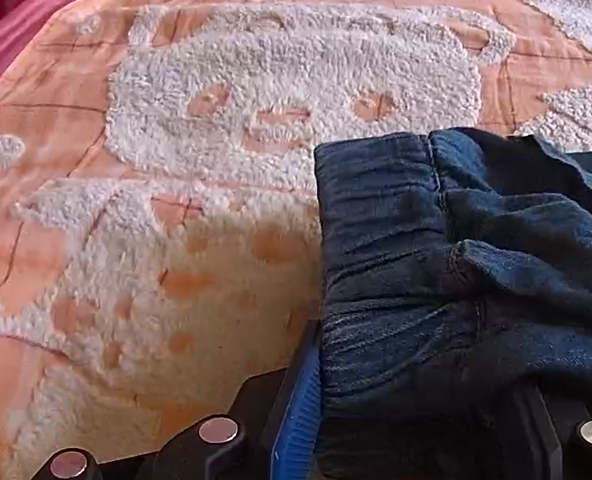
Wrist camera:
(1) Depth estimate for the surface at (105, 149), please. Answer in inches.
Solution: 10.0in
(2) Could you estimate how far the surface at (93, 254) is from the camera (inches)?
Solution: 7.8in
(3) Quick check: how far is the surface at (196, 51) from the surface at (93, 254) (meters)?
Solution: 0.155m
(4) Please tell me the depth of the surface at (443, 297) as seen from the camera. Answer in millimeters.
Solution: 116mm
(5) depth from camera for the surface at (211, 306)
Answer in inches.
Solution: 7.2in
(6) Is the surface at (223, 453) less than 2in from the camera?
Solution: no
